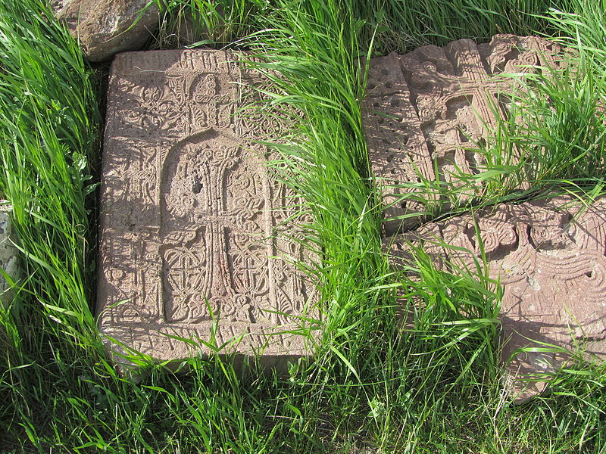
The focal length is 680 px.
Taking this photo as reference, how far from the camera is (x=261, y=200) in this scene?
2.68m

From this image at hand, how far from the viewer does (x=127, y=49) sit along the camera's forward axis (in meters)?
2.98

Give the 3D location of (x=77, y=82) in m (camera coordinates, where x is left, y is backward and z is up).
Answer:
(0.95, -2.85, 0.61)

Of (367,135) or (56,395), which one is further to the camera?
(367,135)

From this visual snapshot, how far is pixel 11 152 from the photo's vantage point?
8.38 ft

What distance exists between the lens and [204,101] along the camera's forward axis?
2.86 metres

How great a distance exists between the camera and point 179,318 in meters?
2.36

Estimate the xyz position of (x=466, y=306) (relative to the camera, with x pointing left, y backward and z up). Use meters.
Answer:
(-0.57, -2.36, -0.28)

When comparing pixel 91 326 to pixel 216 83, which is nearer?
pixel 91 326

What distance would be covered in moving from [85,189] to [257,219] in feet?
2.18

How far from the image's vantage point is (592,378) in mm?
2301

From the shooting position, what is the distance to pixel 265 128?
2.86m

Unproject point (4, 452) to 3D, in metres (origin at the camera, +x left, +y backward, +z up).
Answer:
(0.97, -2.21, -0.74)

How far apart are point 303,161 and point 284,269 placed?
45cm

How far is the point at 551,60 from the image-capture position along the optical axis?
10.1 ft

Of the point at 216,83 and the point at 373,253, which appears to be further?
the point at 216,83

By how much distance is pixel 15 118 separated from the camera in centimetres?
261

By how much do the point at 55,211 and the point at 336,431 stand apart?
127cm

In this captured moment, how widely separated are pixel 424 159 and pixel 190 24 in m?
1.24

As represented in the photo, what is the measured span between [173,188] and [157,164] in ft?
0.38

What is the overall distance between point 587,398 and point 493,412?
0.32 m
